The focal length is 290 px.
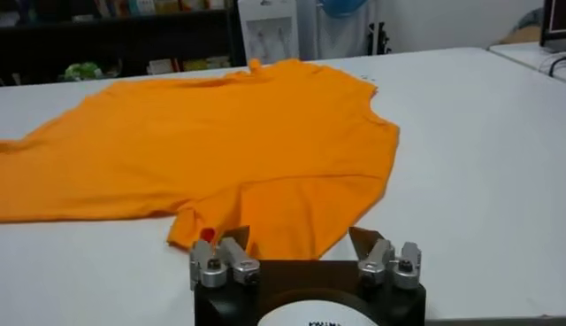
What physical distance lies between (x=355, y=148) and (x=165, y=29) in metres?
1.962

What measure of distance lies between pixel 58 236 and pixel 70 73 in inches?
78.01

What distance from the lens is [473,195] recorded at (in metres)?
0.254

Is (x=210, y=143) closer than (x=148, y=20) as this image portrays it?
Yes

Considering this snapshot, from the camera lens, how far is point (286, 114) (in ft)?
1.403

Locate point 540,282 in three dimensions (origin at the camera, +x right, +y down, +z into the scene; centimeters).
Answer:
(16.2, 7.5, 18.3)

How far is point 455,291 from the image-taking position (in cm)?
18.3

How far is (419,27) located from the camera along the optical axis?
1875 mm

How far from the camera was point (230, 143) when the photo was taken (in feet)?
1.211

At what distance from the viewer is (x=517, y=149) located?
306 mm

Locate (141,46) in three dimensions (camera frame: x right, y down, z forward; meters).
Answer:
(-0.973, -0.786, 1.925)

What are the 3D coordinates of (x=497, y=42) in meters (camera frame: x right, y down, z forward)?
(1.400, -0.801, 1.901)

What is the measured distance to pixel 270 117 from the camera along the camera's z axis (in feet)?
1.400

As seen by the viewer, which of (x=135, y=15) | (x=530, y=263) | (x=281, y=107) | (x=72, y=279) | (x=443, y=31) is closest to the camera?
(x=530, y=263)

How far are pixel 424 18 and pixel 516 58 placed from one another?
155.5cm

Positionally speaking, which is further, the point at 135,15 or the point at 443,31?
the point at 443,31

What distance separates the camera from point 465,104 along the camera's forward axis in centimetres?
40.8

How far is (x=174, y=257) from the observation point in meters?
0.227

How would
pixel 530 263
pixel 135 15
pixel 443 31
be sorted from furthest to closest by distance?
pixel 443 31 → pixel 135 15 → pixel 530 263

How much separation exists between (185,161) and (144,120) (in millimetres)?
174

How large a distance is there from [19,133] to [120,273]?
1.381ft

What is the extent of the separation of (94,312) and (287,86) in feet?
1.422

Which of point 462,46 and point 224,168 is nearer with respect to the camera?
point 224,168
